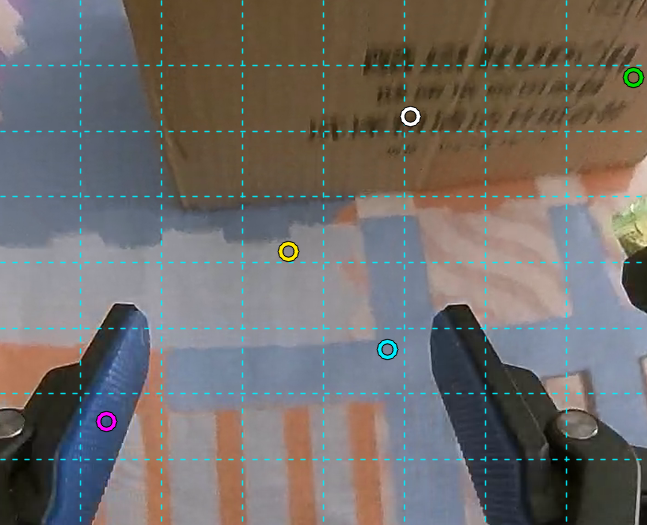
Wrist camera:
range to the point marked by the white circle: 0.188 meters
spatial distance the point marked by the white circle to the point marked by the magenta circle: 0.143 meters
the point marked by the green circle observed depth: 0.183 meters
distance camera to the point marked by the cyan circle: 0.213 meters
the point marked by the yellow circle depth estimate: 0.228 meters
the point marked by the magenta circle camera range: 0.086 meters
